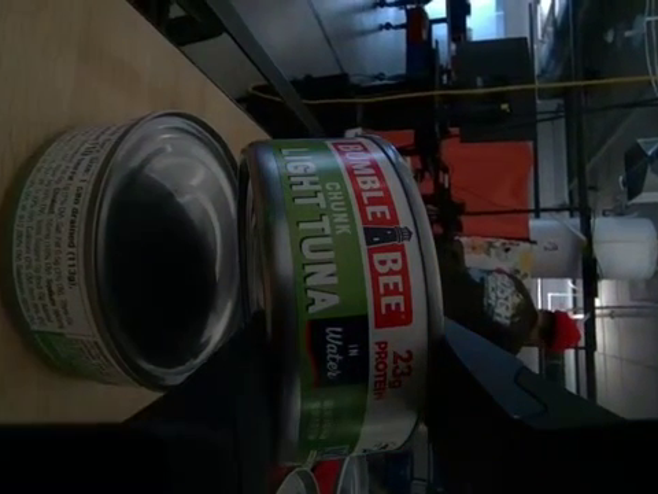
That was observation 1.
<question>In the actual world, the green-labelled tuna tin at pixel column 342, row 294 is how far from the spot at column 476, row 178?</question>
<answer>Around 2.95 m.</answer>
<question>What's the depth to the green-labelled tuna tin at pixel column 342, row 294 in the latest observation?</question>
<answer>About 0.08 m.</answer>
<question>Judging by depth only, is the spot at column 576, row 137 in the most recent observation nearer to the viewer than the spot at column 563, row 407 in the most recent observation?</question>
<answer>No</answer>
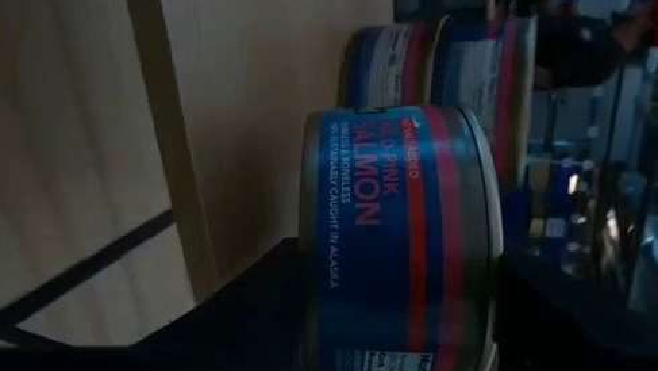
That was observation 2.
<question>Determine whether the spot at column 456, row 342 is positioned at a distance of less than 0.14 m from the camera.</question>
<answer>Yes</answer>
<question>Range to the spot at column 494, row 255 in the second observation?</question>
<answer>Approximately 0.09 m.</answer>
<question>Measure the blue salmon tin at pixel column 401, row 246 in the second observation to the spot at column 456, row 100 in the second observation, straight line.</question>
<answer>~0.11 m</answer>
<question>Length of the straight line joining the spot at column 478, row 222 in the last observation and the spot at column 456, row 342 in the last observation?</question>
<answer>0.03 m or so.</answer>
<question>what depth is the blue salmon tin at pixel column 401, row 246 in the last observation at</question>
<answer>It's about 0.09 m away.</answer>
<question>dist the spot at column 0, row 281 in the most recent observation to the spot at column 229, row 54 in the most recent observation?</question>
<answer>About 0.18 m, straight-line.</answer>
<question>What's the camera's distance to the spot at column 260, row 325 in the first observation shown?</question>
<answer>Estimated at 0.09 m.</answer>
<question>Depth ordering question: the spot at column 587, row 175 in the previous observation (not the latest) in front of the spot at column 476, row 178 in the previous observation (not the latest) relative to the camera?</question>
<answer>No</answer>
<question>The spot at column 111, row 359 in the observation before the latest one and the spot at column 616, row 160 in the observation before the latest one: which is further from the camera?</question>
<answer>That's the spot at column 616, row 160 in the observation before the latest one.</answer>
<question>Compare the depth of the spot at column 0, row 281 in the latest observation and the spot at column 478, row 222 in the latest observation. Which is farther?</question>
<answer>The spot at column 0, row 281 in the latest observation sits farther back.</answer>
